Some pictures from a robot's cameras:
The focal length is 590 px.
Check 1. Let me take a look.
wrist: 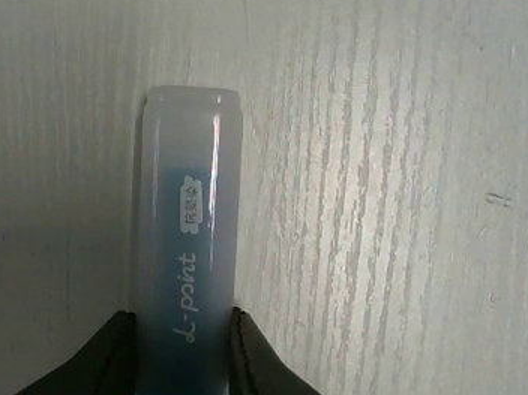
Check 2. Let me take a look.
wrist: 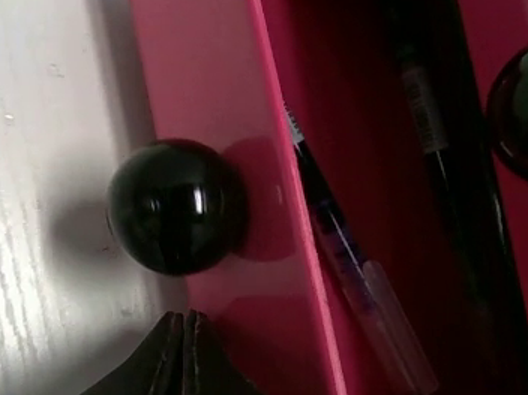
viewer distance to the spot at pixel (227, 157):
0.130 m
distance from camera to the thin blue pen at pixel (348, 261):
0.171 m
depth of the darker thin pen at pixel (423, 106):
0.193 m
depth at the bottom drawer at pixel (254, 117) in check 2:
0.120 m
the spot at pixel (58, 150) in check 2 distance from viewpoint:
0.153 m
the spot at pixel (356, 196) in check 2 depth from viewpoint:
0.190 m
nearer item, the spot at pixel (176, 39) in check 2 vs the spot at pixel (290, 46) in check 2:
the spot at pixel (176, 39) in check 2
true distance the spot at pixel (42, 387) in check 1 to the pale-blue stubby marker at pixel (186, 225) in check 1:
0.055 m
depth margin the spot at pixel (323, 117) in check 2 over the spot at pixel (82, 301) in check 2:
0.046 m
